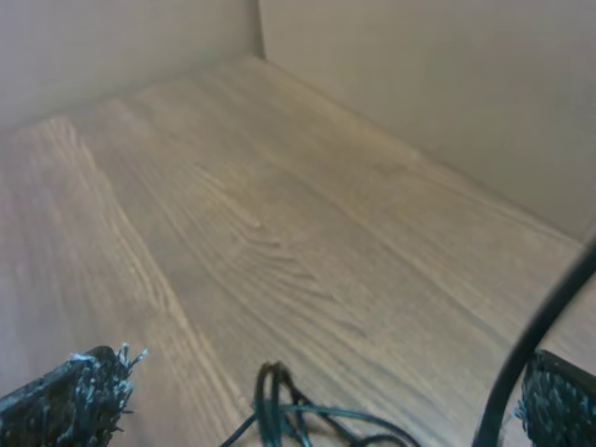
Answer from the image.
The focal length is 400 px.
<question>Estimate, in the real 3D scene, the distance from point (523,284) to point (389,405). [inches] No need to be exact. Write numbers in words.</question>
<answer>seven inches</answer>
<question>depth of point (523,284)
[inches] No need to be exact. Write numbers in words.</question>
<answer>fifteen inches</answer>
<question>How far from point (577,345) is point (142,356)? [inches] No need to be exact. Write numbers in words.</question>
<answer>fifteen inches</answer>
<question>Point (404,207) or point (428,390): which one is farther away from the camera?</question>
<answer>point (404,207)</answer>
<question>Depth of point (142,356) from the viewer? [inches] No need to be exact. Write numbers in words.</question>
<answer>fifteen inches</answer>
